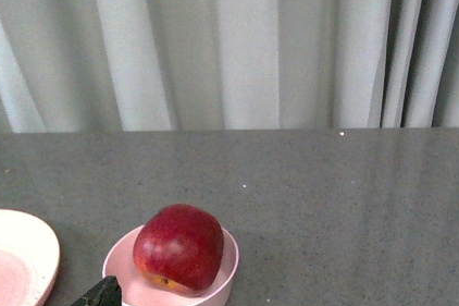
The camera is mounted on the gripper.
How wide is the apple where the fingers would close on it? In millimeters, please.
75
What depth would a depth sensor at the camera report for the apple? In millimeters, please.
364
